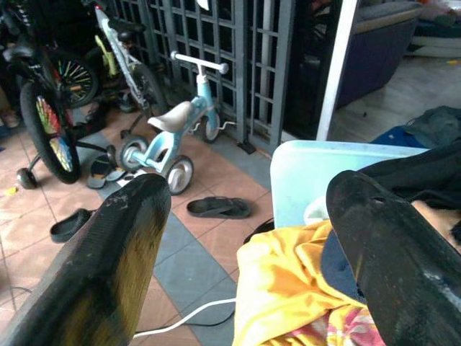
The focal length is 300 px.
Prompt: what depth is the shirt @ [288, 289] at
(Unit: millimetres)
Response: 245

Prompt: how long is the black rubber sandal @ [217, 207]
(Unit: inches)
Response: 9.9

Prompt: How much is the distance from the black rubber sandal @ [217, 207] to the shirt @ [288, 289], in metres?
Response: 0.835

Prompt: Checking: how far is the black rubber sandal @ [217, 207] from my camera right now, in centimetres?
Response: 107.4

